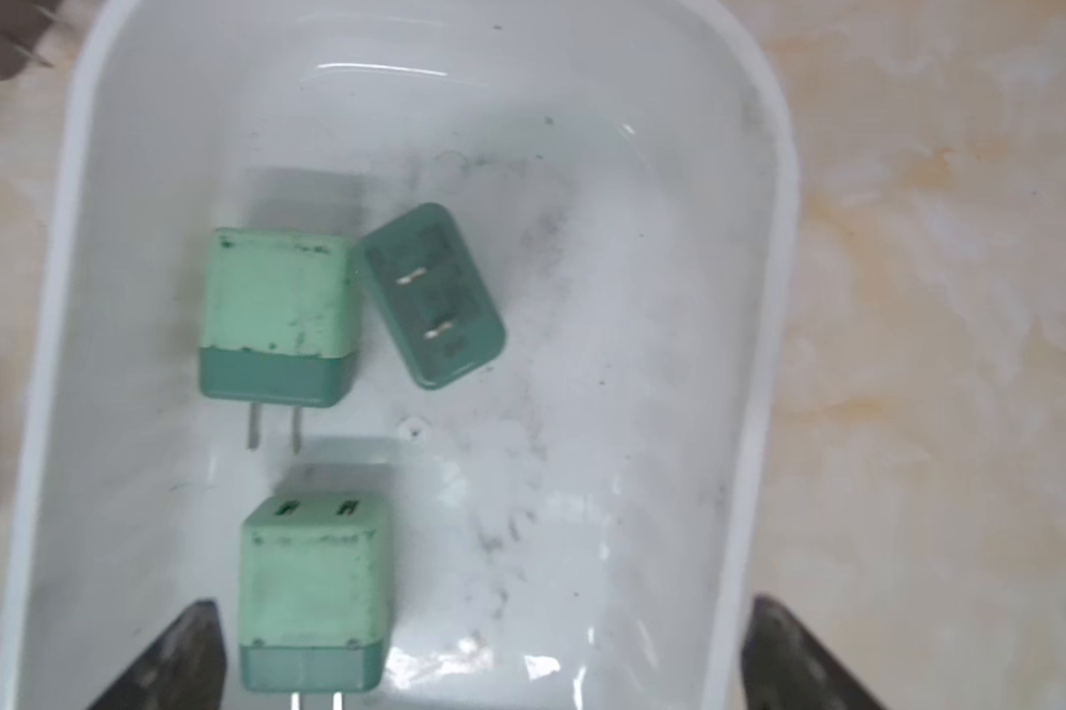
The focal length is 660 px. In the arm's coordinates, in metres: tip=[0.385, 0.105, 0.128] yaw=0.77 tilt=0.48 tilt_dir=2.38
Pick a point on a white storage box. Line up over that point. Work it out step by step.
White storage box: at (49, 321)
Spot straight below the gripper: (497, 461)
Offset right in the image ≈ -0.103 m
Offset up in the image ≈ 0.043 m
Image right, in the arm's axes = (cos(yaw), sin(yaw)) = (cos(0.77), sin(0.77)) = (0.718, 0.696)
Image up, in the arm's axes = (-sin(yaw), cos(yaw)) = (-0.696, 0.718)
Move = offset right × image right + offset up × image up = -0.103 × (0.718, 0.696) + 0.043 × (-0.696, 0.718) = (-0.104, -0.041) m
Goal = tip + move = (0.385, 0.105) + (-0.104, -0.041) = (0.281, 0.064) m
Length of the move = √((-0.104)² + (-0.041)²) = 0.112 m
Lined up before moving (within 0.02 m)? 0.112 ≥ 0.02, so no
